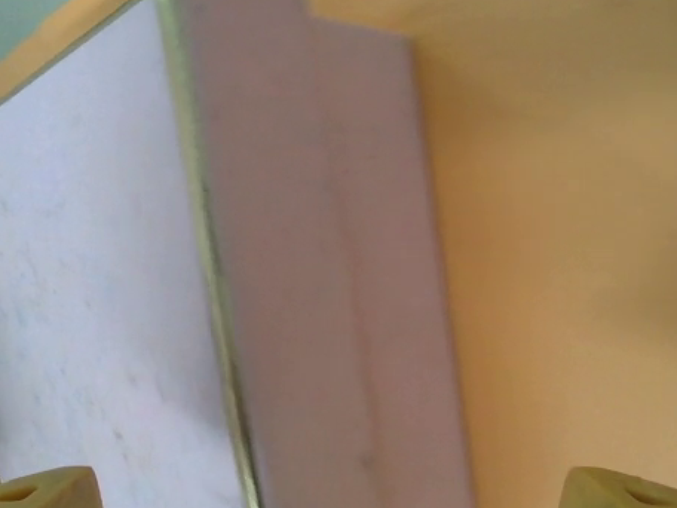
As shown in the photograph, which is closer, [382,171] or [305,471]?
[305,471]

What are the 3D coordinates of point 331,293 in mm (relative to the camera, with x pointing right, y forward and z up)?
(-1, 112, -8)

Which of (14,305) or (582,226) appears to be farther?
(14,305)

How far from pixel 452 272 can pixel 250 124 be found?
2.70 inches

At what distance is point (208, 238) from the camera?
0.092 meters

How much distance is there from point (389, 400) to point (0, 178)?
0.110 m

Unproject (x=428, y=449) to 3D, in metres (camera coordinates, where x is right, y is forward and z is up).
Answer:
(0.021, 0.134, -0.045)

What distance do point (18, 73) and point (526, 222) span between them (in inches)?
10.81

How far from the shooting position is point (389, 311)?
12.6 centimetres

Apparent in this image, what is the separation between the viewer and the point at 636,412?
121 millimetres

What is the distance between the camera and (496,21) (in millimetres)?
129

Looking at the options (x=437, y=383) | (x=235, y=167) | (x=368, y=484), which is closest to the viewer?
(x=235, y=167)

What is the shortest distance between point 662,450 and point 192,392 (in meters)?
0.095

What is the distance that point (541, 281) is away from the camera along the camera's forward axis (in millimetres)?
131

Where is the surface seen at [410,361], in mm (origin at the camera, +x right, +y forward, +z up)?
(16, 131, -24)

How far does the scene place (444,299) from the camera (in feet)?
0.477

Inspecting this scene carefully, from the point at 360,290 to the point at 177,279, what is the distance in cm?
3.8

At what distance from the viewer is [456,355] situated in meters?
0.148

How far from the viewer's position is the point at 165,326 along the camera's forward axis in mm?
104

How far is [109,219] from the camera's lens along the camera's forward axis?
111 millimetres

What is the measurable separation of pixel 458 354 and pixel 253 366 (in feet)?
0.226

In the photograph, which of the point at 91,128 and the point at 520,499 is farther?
the point at 520,499

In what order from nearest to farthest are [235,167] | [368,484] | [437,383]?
[235,167] < [368,484] < [437,383]
